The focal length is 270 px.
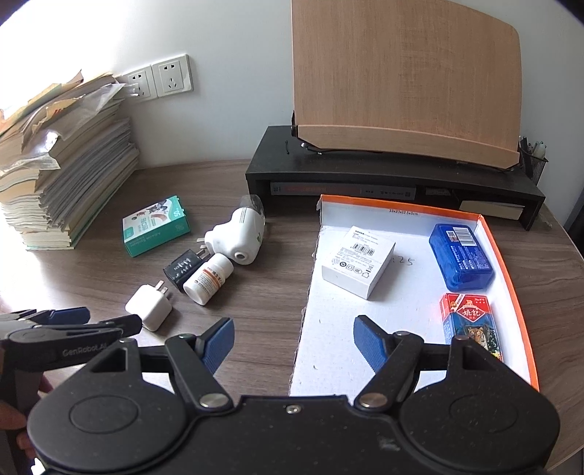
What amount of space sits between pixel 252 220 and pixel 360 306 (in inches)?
6.25

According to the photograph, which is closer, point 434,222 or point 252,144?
point 434,222

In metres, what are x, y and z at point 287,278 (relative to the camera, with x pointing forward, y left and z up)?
(0.318, 0.008, -0.026)

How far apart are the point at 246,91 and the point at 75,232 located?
1.389 ft

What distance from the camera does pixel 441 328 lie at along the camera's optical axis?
0.831 ft

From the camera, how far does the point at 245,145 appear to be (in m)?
0.54

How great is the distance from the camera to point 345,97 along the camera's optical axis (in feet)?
1.11

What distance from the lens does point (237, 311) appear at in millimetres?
288

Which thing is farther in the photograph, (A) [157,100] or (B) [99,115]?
(A) [157,100]

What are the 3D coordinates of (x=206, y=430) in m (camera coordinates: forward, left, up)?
(0.046, 0.018, -0.036)

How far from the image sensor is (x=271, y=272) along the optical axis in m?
0.33

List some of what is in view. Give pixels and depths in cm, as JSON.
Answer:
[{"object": "tilted wooden board", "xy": [401, 73], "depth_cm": 30.8}, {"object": "blue case", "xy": [460, 255], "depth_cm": 27.9}, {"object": "black monitor riser", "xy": [365, 175], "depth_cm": 33.5}, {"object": "white box", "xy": [359, 265], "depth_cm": 28.8}]

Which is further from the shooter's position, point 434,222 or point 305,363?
point 434,222

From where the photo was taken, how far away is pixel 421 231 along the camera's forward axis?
34.4 cm

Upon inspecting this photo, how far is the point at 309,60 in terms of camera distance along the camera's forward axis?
0.32 m

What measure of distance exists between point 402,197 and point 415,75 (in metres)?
0.20

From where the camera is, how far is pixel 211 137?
52.9 cm

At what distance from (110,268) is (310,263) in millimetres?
298
